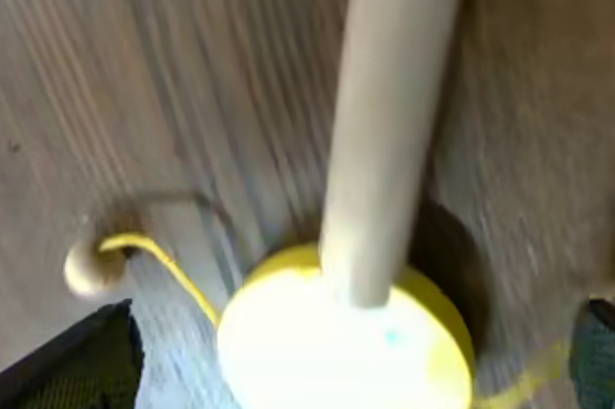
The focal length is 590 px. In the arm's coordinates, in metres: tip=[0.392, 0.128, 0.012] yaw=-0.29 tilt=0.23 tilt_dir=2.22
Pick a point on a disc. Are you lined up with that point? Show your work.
Disc: at (348, 377)
Where the gripper would land: (366, 300)
Offset right in the image: about -0.004 m
Offset up in the image: about -0.021 m
Image right, in the arm's axes = (cos(yaw), sin(yaw)) = (cos(-0.29), sin(-0.29)) = (0.958, -0.286)
Image up, in the arm's axes = (-sin(yaw), cos(yaw)) = (0.286, 0.958)
Move = offset right * image right + offset up * image up = -0.004 * (0.958, -0.286) + (-0.021) * (0.286, 0.958) = (-0.010, -0.019) m
Goal = tip + move = (0.392, 0.128) + (-0.010, -0.019) = (0.382, 0.109) m
Length of the move = sqrt((-0.010)^2 + (-0.019)^2) = 0.021 m
Lined up (within 0.02 m)? 0.021 >= 0.02, so no
